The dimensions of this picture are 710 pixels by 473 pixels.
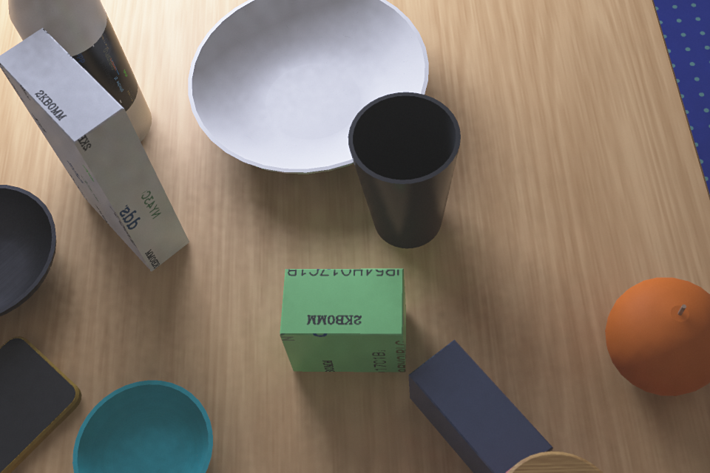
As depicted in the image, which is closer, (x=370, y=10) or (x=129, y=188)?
(x=129, y=188)

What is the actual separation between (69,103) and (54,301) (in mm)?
182

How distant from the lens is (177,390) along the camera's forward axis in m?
0.583

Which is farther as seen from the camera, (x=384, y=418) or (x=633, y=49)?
(x=633, y=49)

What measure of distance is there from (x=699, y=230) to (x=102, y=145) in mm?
414

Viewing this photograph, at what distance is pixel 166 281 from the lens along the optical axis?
0.647 m

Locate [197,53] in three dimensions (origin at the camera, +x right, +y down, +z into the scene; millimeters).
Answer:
(-125, -145, 700)

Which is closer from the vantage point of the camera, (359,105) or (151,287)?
(151,287)

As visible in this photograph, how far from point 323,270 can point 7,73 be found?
22.9 cm

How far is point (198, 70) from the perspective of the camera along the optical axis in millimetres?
697

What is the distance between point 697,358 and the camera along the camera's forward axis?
52.6 cm

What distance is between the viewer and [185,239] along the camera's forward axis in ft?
2.148

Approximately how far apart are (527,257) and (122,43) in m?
0.394

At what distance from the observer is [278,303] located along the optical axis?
0.631m

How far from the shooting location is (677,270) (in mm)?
620

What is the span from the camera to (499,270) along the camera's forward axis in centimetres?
63.1

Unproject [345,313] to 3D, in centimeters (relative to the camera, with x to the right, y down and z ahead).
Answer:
(-0.6, 4.8, 55.2)
